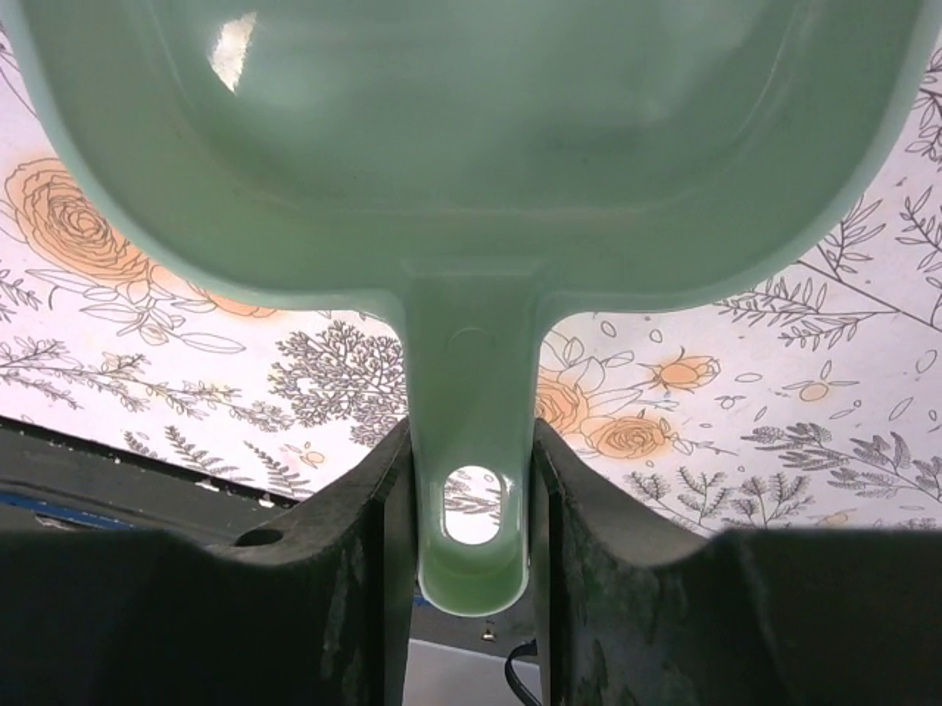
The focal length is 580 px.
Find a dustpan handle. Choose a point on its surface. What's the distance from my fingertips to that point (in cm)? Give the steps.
Where the fingertips would meet: at (469, 434), depth ~ 14.9 cm
Dustpan handle: at (468, 337), depth ~ 11.0 cm
Forward = object depth - fingertip depth = 11.0 - 14.9 = -3.9 cm
Right of the fingertips ~ 0.0 cm
Down from the fingertips ~ -2.3 cm
Total distance = sqrt(forward**2 + right**2 + down**2) = sqrt((-3.9)**2 + 0.0**2 + (-2.3)**2) = 4.5 cm
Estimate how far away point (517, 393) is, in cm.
11.5
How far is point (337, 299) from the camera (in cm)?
10.6
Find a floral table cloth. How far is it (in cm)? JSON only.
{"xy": [776, 405], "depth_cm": 20.2}
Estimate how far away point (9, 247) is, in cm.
16.2
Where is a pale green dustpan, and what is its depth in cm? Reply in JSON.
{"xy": [476, 172], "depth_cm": 12.0}
